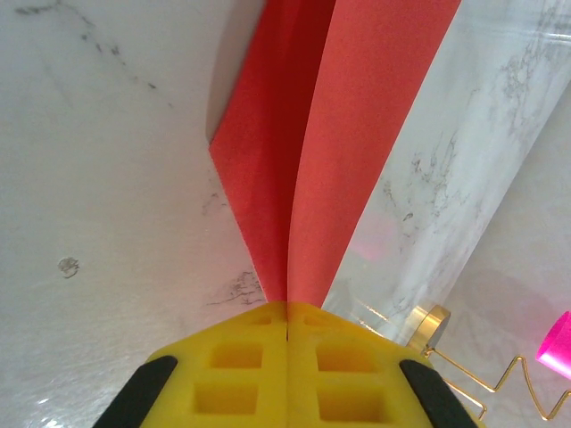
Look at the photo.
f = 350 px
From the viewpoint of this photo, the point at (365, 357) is 67 mm away.
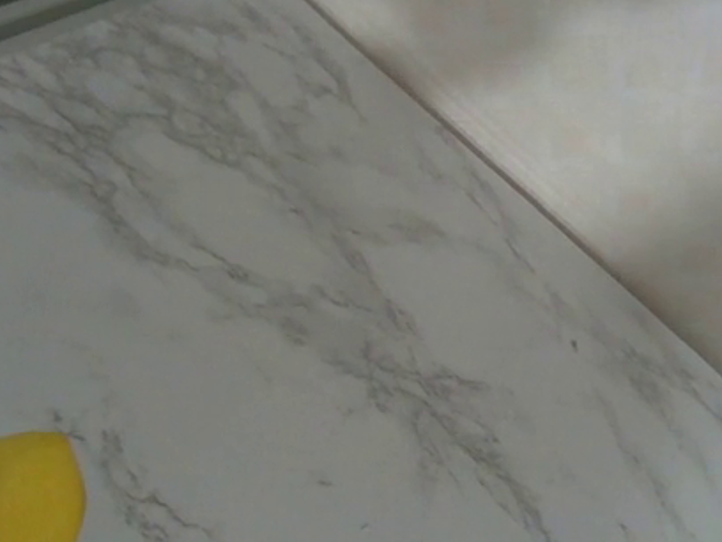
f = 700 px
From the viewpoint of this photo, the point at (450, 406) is 359 mm away.
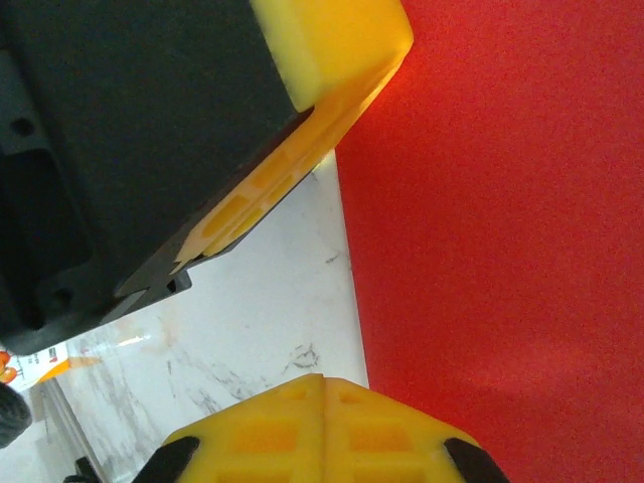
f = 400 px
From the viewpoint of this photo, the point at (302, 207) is 114 mm away.
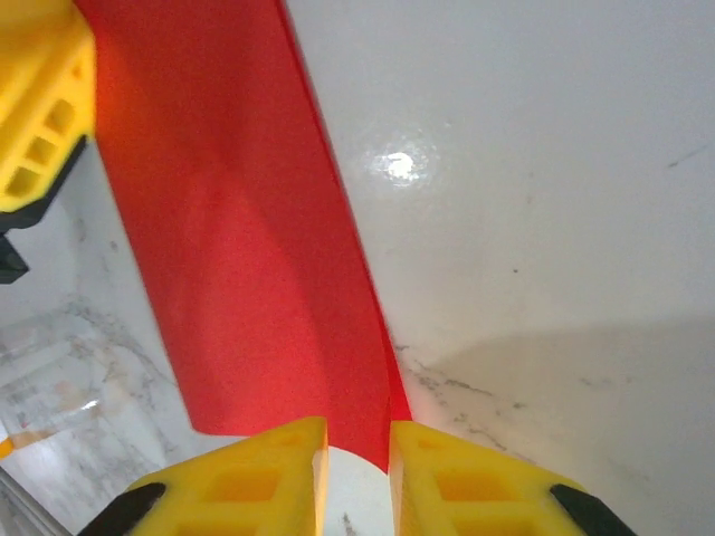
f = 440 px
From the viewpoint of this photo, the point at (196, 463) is 70 mm away.
